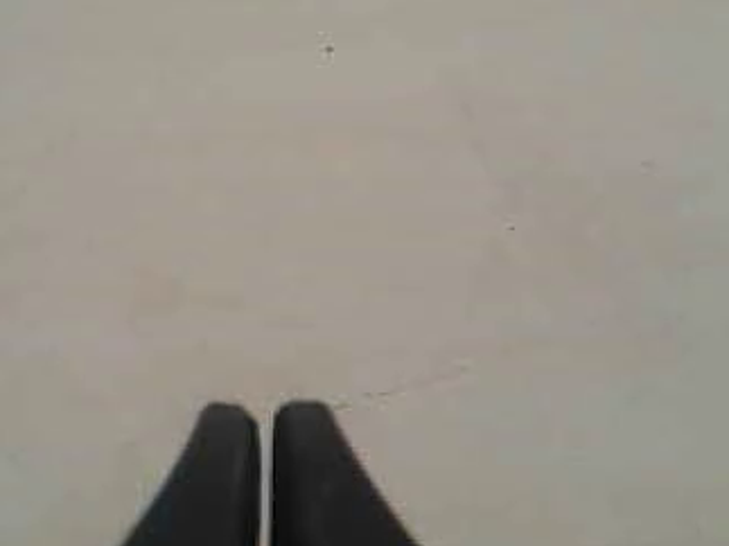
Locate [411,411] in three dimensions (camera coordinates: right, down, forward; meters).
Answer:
(0.014, 0.042, 0.347)

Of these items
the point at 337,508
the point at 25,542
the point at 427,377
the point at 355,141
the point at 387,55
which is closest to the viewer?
the point at 337,508

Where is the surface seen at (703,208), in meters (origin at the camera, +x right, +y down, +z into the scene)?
(0.125, -0.025, 0.427)

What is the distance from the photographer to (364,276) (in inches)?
15.60

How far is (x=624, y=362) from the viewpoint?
36.4cm

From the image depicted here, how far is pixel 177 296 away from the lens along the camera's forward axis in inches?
15.31

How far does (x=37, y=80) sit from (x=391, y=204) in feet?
0.64

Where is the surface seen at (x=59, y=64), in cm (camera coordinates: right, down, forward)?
(-14.6, -10.0, 52.0)

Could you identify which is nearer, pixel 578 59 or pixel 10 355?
pixel 10 355

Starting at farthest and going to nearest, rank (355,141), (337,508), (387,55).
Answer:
(387,55)
(355,141)
(337,508)

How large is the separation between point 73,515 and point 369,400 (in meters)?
0.10

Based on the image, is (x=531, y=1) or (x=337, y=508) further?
(x=531, y=1)

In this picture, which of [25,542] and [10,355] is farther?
[10,355]

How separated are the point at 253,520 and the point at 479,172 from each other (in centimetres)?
36.0

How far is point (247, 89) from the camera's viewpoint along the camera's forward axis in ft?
1.63

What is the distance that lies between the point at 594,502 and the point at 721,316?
0.09 meters

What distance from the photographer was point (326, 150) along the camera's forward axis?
460 millimetres

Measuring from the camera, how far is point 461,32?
1.759 feet

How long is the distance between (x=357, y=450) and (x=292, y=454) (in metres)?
0.23

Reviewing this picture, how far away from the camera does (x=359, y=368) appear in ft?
1.18

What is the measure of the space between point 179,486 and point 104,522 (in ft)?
0.76

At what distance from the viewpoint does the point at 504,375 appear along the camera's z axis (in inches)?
14.11

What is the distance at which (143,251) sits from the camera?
409 millimetres
